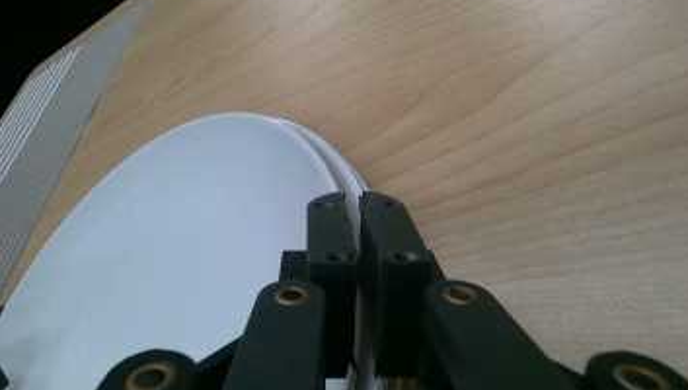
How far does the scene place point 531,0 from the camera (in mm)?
166

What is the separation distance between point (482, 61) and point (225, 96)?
6.11 inches

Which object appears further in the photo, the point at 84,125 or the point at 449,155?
the point at 84,125

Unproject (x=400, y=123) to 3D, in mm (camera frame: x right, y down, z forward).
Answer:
(22, -28, 170)

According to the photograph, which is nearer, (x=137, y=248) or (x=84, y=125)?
(x=137, y=248)

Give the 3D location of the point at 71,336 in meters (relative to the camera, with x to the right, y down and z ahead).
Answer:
(-0.129, 0.067, 0.190)

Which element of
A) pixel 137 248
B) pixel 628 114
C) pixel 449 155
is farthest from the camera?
pixel 137 248

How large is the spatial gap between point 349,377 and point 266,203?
9.1cm

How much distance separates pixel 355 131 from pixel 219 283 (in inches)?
3.31

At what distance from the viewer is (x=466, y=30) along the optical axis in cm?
17.6

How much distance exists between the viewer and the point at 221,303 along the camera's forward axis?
6.31 inches

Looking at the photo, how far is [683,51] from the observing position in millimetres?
127

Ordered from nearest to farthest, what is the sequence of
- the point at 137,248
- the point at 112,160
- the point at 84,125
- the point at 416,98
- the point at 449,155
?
1. the point at 449,155
2. the point at 416,98
3. the point at 137,248
4. the point at 112,160
5. the point at 84,125

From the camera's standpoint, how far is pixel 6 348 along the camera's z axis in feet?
0.618

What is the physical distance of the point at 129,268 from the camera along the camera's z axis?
194 mm

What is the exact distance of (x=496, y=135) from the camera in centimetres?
14.5

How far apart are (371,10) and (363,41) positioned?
0.87 inches

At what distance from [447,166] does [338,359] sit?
8.9cm

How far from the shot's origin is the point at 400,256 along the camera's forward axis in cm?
7.6

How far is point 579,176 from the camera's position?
124mm

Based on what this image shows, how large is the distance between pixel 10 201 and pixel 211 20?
26.1cm

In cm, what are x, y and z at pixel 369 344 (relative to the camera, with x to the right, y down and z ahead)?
(0.5, 3.2, 9.1)
